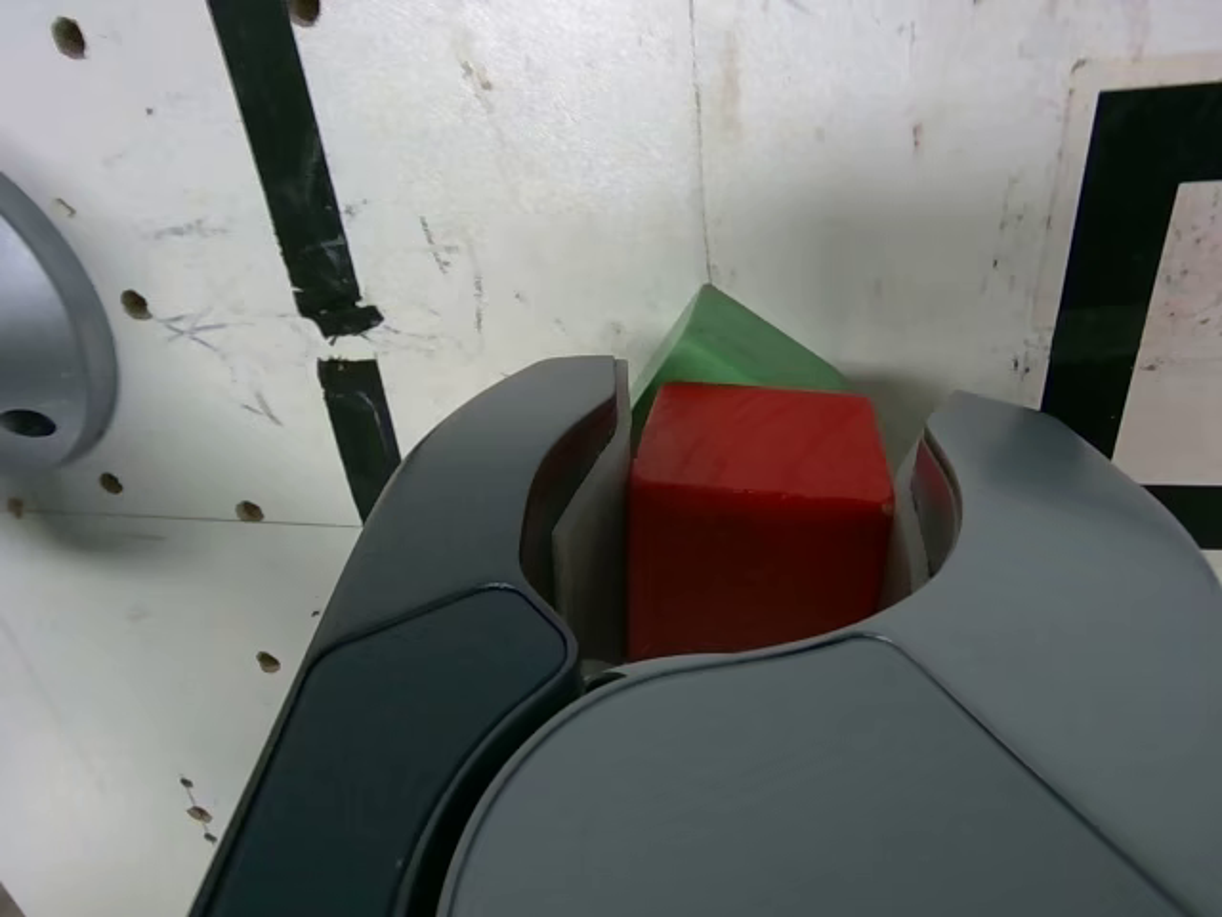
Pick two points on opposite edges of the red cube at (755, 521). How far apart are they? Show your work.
True span ≈ 3.8 cm
Edges: (629, 521), (890, 521)
Apparent span = 890 - 629 = 261 px
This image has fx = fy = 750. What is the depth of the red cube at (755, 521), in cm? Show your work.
Depth = focal length * true span / apparent span = 750 * 3.8 / 261 = 10.9 cm
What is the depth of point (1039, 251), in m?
0.157
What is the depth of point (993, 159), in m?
0.151
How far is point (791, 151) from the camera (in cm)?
15.8
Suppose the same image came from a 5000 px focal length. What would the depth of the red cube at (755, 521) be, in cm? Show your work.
Depth = focal length * true span / apparent span = 5000 * 3.8 / 261 = 72.8 cm
